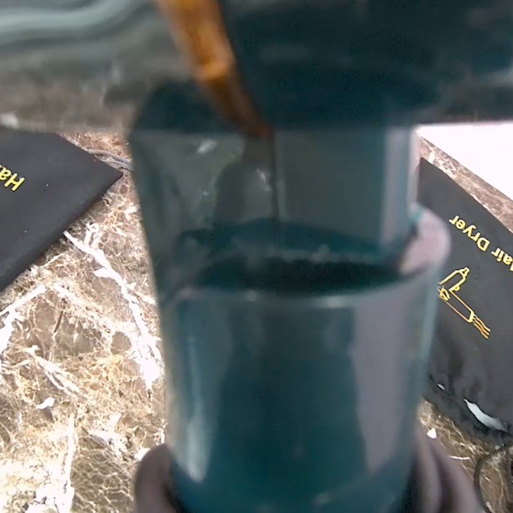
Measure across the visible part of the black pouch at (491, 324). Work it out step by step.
Physical span: about 24.1 cm
Edges: (488, 211), (496, 443)
Span in the image = sqrt((496 - 488)^2 + (443 - 211)^2) = 232 px
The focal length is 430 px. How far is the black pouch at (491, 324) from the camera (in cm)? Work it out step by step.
Depth = focal length * physical span / span in the image = 430 * 24.1 / 232 = 44.7 cm
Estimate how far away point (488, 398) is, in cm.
37.2
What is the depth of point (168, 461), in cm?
7.1
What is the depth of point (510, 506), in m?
0.356
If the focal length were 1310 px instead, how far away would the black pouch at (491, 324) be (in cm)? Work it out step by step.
Depth = focal length * physical span / span in the image = 1310 * 24.1 / 232 = 136.1 cm
